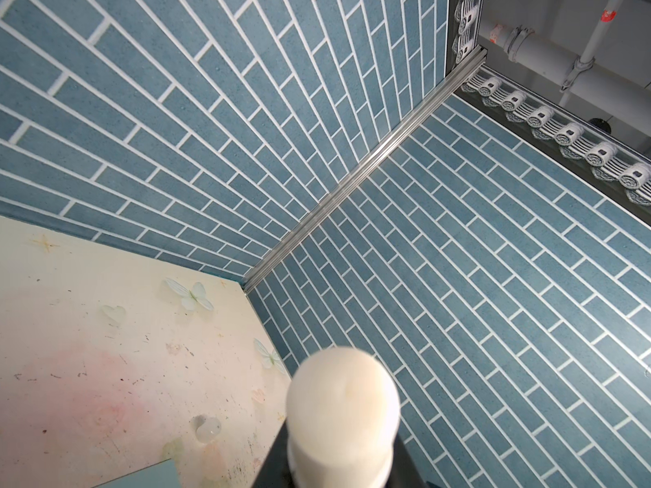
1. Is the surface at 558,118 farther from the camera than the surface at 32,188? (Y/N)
Y.
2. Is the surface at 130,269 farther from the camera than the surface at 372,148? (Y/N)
N.
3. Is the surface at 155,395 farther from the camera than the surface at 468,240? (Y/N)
N.
